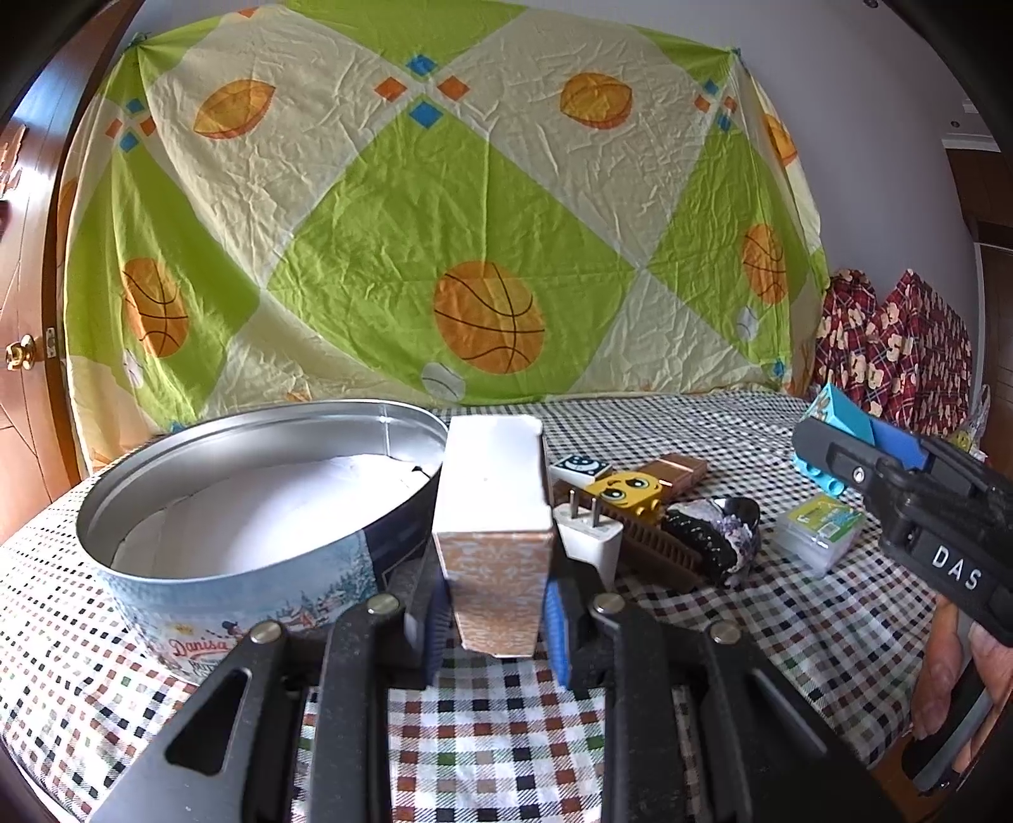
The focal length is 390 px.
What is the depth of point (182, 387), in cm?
43.0
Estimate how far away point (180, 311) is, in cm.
40.8
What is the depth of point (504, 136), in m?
0.431
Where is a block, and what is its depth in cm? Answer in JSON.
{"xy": [494, 532], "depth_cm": 7.8}
